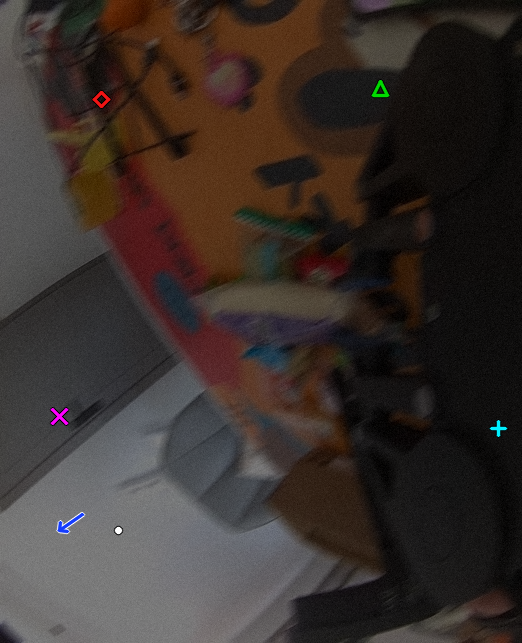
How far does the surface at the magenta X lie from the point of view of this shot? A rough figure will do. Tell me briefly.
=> Looks like 139 cm.
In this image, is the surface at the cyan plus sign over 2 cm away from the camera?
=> Yes
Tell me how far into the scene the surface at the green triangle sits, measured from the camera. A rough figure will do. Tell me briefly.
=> Approximately 11 cm.
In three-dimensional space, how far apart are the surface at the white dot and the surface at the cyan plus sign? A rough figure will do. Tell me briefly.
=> Just about 218 cm.
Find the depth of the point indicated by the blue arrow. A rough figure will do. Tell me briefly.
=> About 116 cm from the camera.
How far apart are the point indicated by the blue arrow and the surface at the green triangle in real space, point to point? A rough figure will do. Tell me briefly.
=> Roughly 227 cm in a straight line.
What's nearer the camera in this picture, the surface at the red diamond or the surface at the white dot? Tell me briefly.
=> The surface at the red diamond is nearer the lens.
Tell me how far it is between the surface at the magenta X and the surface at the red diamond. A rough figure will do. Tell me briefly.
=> That's roughly 177 cm.
